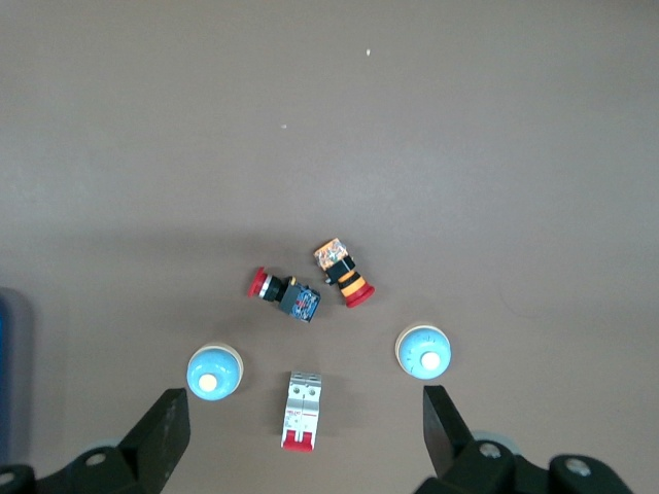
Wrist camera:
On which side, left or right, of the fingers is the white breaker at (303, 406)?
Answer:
Going by the photo, left.
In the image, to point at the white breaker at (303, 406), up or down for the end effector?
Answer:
Shift down, then it points at the white breaker at (303, 406).
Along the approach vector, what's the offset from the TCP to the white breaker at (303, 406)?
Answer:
Around 0.25 metres forward.
